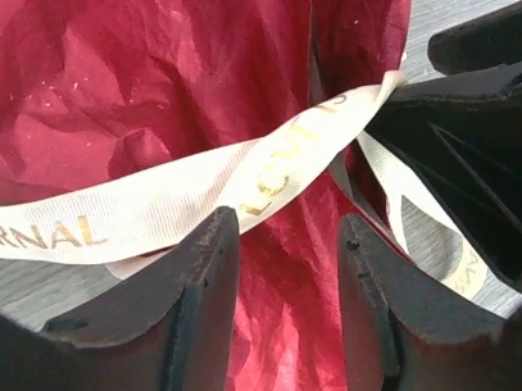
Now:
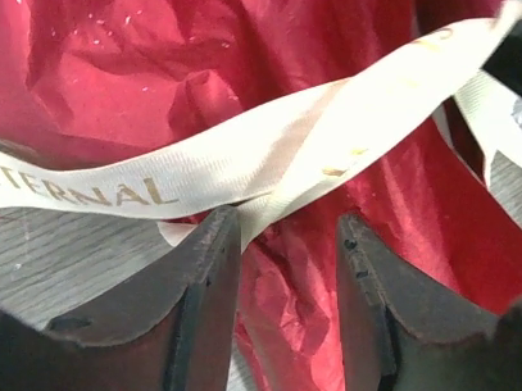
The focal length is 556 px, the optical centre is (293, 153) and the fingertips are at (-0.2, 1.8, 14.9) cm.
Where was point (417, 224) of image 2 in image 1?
[334, 261]
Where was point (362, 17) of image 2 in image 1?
[281, 82]
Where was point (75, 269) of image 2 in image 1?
[24, 302]
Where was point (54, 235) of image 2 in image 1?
[5, 271]
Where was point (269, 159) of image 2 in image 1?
[194, 202]
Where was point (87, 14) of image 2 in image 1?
[41, 81]
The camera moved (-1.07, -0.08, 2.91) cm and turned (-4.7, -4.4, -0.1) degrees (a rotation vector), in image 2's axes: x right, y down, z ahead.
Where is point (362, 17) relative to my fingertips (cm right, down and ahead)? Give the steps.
In image 1: (281, 82)
Lens distortion: small
With the camera's turn undone = (281, 82) rotated by (4.7, 4.4, 0.1) degrees = (324, 35)
Shift in x = 324 − 362 = -38 px
Pixels from centre = 324 − 293 = 31 px
Depth = (focal length × move right − pixels from centre × move ahead) / shift = (556 × (-1.07) − 31 × 2.91) / (-38) = (-594.92 − 90.21) / (-38) = -685.13 / (-38) = 18.0 cm
Right of the camera = (x − centre x) × depth / focal length = (362 − 293) × 18.0 / 556 = 2.2 cm
Down from the camera = (y − centre y) × depth / focal length = (17 − 153) × 18.0 / 556 = -4.4 cm
Offset = (right, down, depth) − fingertips = (2.2, -4.4, 18.0) − (-0.2, 1.8, 14.9) = (2.4, -6.2, 3.1) cm
Between the fingers? no
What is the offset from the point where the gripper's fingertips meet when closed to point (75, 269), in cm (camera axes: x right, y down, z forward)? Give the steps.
In image 1: (24, 302)
Lens distortion: small
With the camera's turn undone = (24, 302) rotated by (4.7, 4.4, 0.1) degrees = (79, 250)
Shift in y = 250 − 269 = -19 px
Pixels from centre = 250 − 153 = 97 px
Depth = (focal length × move down − pixels from centre × move ahead) / shift = (556 × (-0.08) − 97 × 2.91) / (-19) = (-44.48 − 282.27) / (-19) = -326.75 / (-19) = 17.2 cm
Right of the camera = (x − centre x) × depth / focal length = (75 − 293) × 17.2 / 556 = -6.7 cm
Down from the camera = (y − centre y) × depth / focal length = (269 − 153) × 17.2 / 556 = 3.6 cm
Offset = (right, down, depth) − fingertips = (-6.7, 3.6, 17.2) − (-0.2, 1.8, 14.9) = (-6.5, 1.8, 2.3) cm
Between the fingers? no
